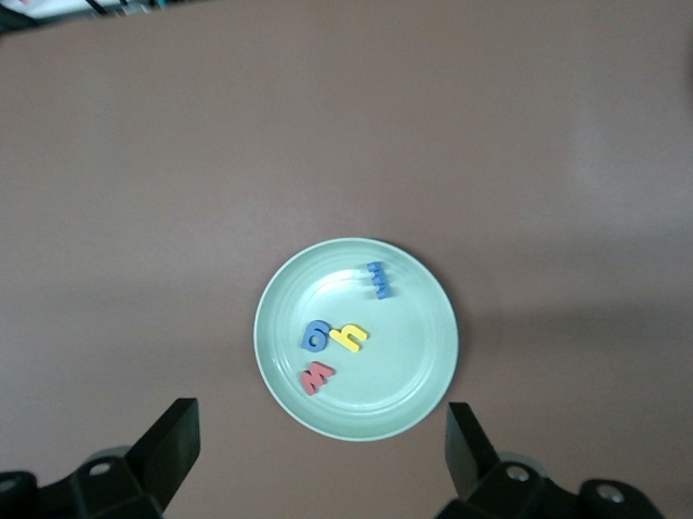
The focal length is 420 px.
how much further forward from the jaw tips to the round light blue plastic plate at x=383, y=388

Roughly 9.9 in.

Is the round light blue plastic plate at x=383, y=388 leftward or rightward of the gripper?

Right.

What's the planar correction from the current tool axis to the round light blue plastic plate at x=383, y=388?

1.7 in right; 3.4 in down.

